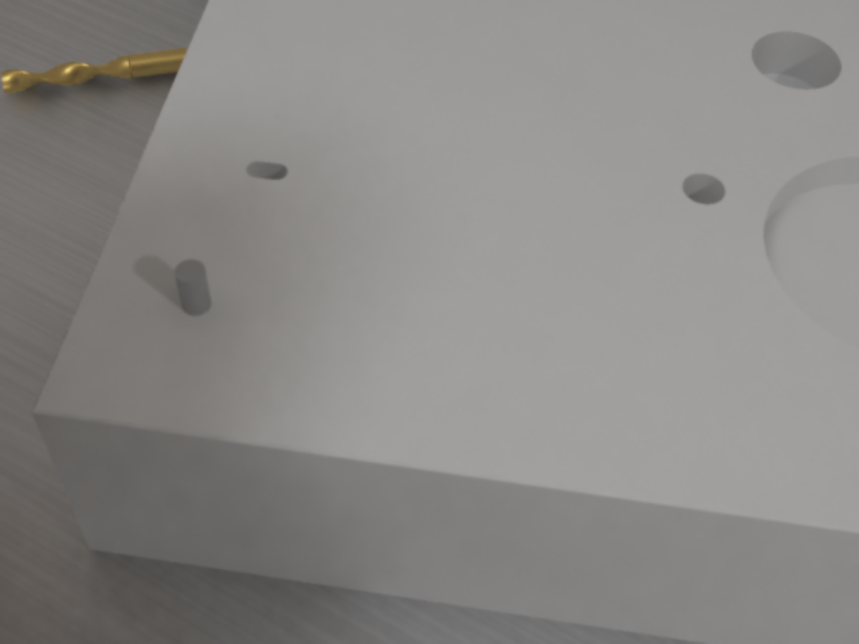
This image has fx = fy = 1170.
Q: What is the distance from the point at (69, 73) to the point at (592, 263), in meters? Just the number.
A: 0.171
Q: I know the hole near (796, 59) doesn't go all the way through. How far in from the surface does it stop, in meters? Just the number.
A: 0.012
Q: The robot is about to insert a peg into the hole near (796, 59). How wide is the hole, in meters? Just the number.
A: 0.020
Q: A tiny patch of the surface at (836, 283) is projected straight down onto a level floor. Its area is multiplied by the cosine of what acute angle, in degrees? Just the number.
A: 0
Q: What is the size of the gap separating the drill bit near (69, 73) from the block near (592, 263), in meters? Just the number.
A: 0.009
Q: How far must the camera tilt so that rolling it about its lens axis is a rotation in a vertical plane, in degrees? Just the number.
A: 52
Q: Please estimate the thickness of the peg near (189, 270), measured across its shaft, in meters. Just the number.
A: 0.005
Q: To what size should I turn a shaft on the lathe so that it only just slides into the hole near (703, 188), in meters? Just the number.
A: 0.009
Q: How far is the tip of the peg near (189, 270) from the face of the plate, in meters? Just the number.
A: 0.009
